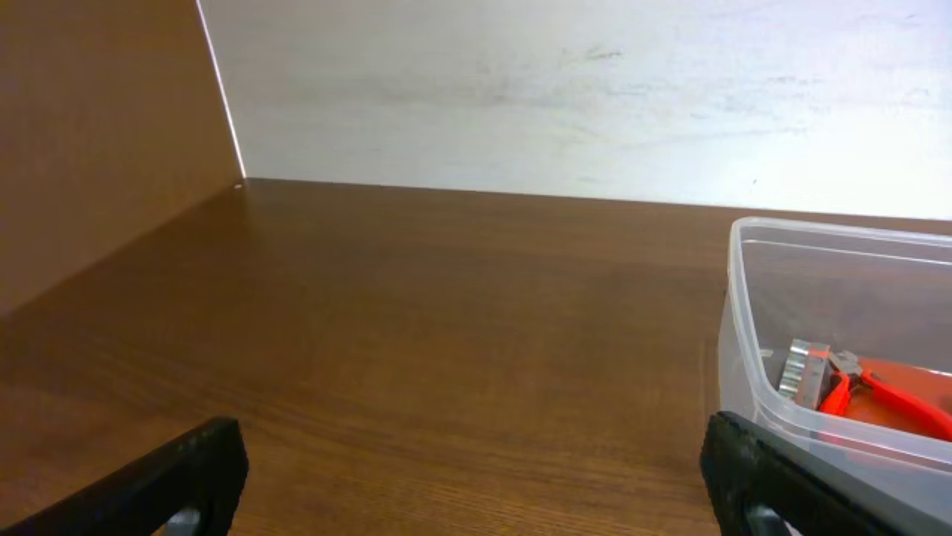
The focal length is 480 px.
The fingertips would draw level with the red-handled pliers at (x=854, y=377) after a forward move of 18.2 centimetres.
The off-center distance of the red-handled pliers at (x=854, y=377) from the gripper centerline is 24.9 centimetres right.
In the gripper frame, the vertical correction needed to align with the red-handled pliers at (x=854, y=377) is 13.1 centimetres down.
